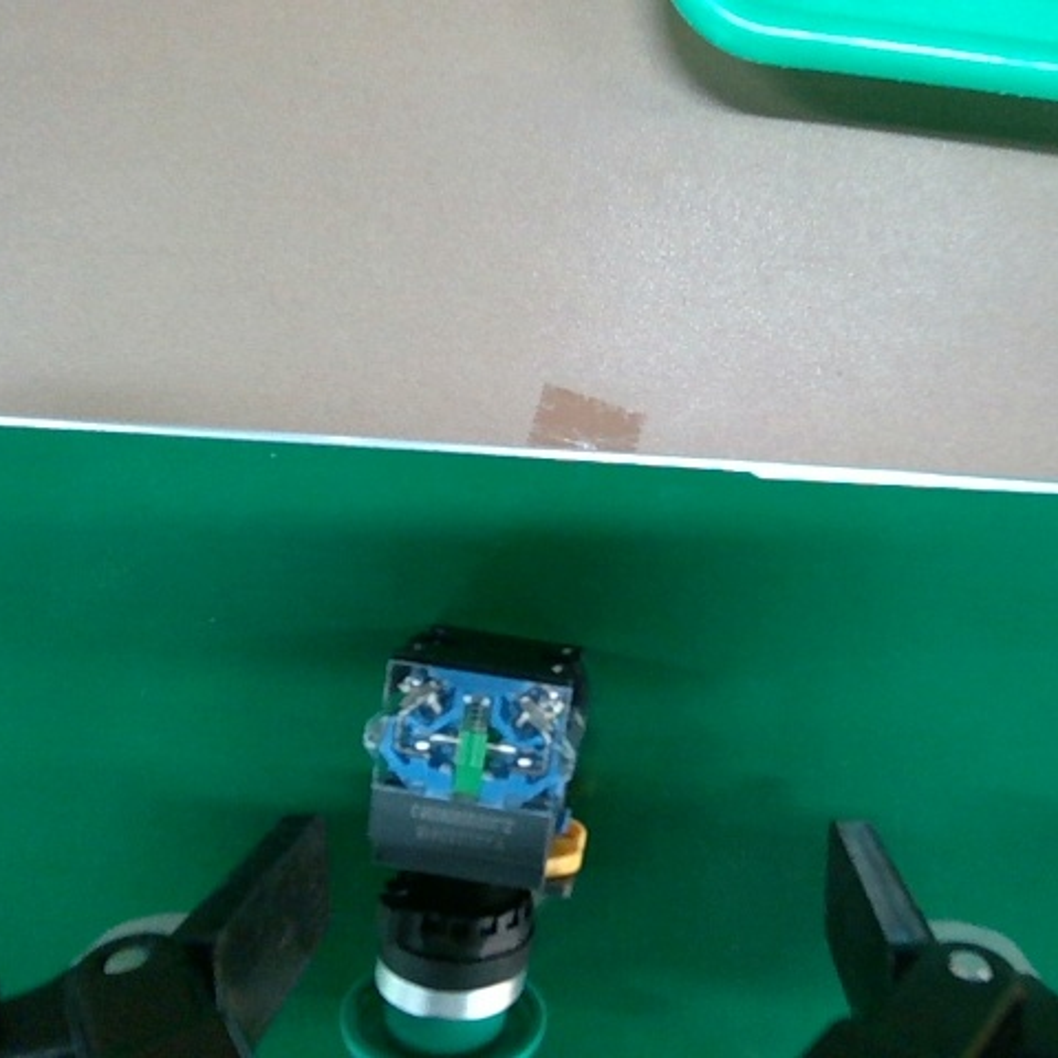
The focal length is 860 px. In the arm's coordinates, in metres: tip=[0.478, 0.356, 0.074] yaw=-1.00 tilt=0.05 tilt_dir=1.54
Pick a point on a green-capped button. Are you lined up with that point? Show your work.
Green-capped button: pixel (463, 829)
Going straight down, the gripper lands at: (584, 843)
Offset right in the picture ≈ -0.019 m
Offset up in the picture ≈ 0.010 m
Picture right, in the arm's axes = (cos(yaw), sin(yaw)) = (cos(-1.00), sin(-1.00)) = (0.540, -0.841)
Picture up, in the arm's axes = (-sin(yaw), cos(yaw)) = (0.841, 0.540)
Move = offset right × picture right + offset up × picture up = -0.019 × (0.540, -0.841) + 0.010 × (0.841, 0.540) = (-0.002, 0.021) m
Target = tip + move = (0.478, 0.356) + (-0.002, 0.021) = (0.476, 0.377) m
Distance to move = √((-0.002)² + 0.021²) = 0.021 m
Lined up (within 0.02 m)? 0.021 ≥ 0.02, so no
